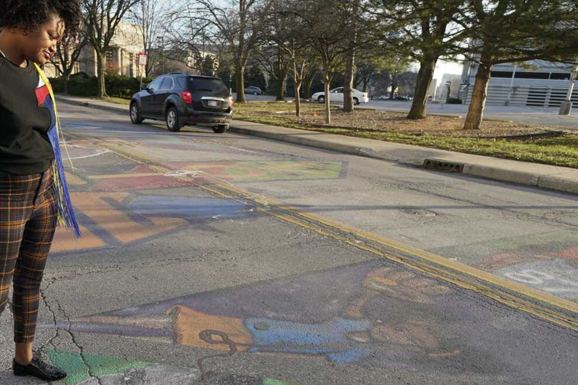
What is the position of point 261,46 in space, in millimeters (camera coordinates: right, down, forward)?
(-1584, -8084, 30496)

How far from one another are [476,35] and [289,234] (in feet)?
43.7

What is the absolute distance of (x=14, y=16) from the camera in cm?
221

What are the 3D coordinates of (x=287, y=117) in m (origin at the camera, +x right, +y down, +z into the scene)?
(-0.11, -3.31, 24.26)

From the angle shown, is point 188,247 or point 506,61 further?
point 506,61

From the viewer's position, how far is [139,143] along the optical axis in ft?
42.8

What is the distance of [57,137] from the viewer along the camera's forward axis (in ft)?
8.81

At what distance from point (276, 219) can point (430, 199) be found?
291 cm

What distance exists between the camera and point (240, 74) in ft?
114

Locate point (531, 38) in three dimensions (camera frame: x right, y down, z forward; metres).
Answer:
(7.21, -4.55, 16.70)

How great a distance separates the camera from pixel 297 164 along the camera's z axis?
11369 mm

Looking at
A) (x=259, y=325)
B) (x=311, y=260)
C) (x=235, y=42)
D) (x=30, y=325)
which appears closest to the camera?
(x=30, y=325)

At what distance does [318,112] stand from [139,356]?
2754 cm

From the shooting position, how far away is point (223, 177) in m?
8.98

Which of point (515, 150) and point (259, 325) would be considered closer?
point (259, 325)

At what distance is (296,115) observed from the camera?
25986mm

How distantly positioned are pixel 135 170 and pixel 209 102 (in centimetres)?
770

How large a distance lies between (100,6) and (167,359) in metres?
40.3

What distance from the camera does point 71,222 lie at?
9.87 ft

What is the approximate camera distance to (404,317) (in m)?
3.79

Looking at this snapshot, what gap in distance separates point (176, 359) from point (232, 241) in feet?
7.97

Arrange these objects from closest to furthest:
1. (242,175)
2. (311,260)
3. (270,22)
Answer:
(311,260) → (242,175) → (270,22)

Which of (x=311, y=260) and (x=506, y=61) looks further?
(x=506, y=61)
